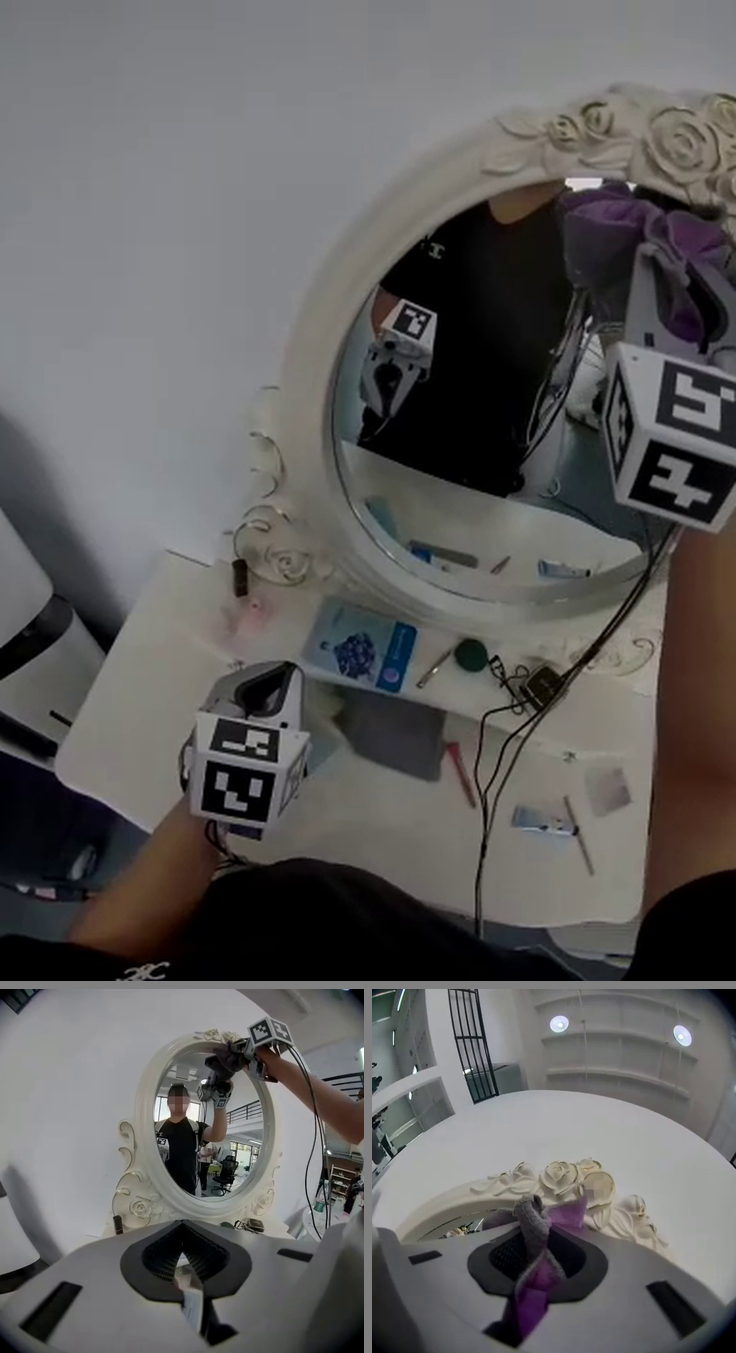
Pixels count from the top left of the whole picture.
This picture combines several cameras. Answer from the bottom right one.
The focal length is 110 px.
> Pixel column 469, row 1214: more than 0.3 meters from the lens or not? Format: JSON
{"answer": false}
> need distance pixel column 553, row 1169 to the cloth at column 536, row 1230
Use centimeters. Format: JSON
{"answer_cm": 8.8}
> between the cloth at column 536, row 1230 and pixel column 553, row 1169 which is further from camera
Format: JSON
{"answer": "pixel column 553, row 1169"}
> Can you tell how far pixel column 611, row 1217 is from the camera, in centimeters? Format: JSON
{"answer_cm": 11.4}
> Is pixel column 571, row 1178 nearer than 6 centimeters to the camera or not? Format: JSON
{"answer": false}
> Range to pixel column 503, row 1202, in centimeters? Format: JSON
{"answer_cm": 14.6}
